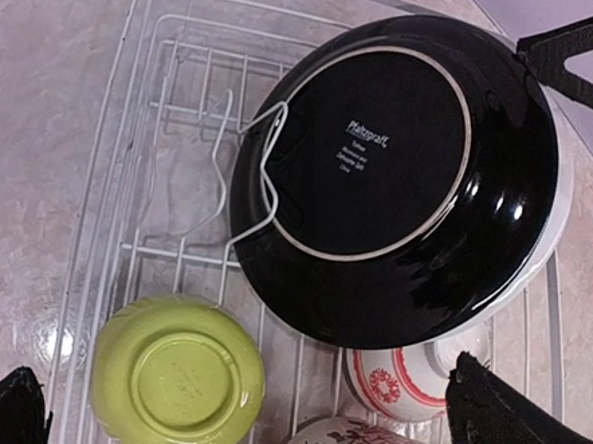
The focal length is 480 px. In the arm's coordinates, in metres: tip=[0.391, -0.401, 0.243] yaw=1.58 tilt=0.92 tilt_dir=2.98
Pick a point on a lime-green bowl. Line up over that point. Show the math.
Lime-green bowl: at (179, 370)
Where the gripper would land: (181, 381)
Gap right in the picture ≈ -0.001 m
Gap up in the picture ≈ 0.006 m
Picture right, in the arm's axes = (cos(yaw), sin(yaw)) = (cos(1.58), sin(1.58)) = (-0.009, 1.000)
Picture up, in the arm's axes = (-sin(yaw), cos(yaw)) = (-1.000, -0.009)
Move = gap right * picture right + gap up * picture up = -0.001 * (-0.009, 1.000) + 0.006 * (-1.000, -0.009) = (-0.006, -0.001) m
Target = tip + move = (0.391, -0.401) + (-0.006, -0.001) = (0.385, -0.402) m
Distance to move = sqrt((-0.006)^2 + (-0.001)^2) = 0.006 m
Lined up before moving (within 0.02 m)? 0.006 < 0.02, so yes
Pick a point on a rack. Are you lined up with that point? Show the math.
Rack: at (220, 22)
Where the gripper would land: (181, 381)
Gap right in the picture ≈ 0.033 m
Gap up in the picture ≈ 0.307 m
Picture right, in the arm's axes = (cos(yaw), sin(yaw)) = (cos(1.58), sin(1.58)) = (-0.009, 1.000)
Picture up, in the arm's axes = (-sin(yaw), cos(yaw)) = (-1.000, -0.009)
Move = gap right * picture right + gap up * picture up = 0.033 * (-0.009, 1.000) + 0.307 * (-1.000, -0.009) = (-0.307, 0.030) m
Target = tip + move = (0.391, -0.401) + (-0.307, 0.030) = (0.084, -0.371) m
Distance to move = sqrt((-0.307)^2 + 0.030^2) = 0.308 m
Lined up (within 0.02 m)? 0.308 >= 0.02, so no
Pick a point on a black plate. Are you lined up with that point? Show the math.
Black plate: at (412, 167)
Where the gripper would land: (181, 381)
Gap right in the picture ≈ 0.114 m
Gap up in the picture ≈ 0.105 m
Picture right, in the arm's axes = (cos(yaw), sin(yaw)) = (cos(1.58), sin(1.58)) = (-0.009, 1.000)
Picture up, in the arm's axes = (-sin(yaw), cos(yaw)) = (-1.000, -0.009)
Move = gap right * picture right + gap up * picture up = 0.114 * (-0.009, 1.000) + 0.105 * (-1.000, -0.009) = (-0.106, 0.113) m
Target = tip + move = (0.391, -0.401) + (-0.106, 0.113) = (0.285, -0.288) m
Distance to move = sqrt((-0.106)^2 + 0.113^2) = 0.155 m
Lined up (within 0.02 m)? 0.155 >= 0.02, so no
